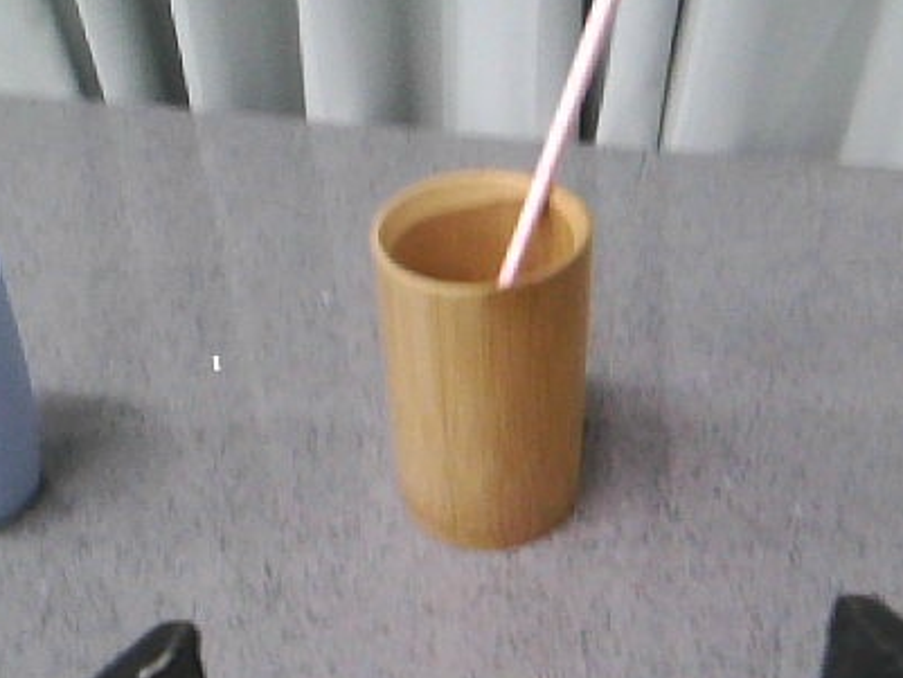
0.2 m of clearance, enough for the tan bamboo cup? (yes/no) yes
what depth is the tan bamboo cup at 0.39 m
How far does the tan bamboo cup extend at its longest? 0.15 m
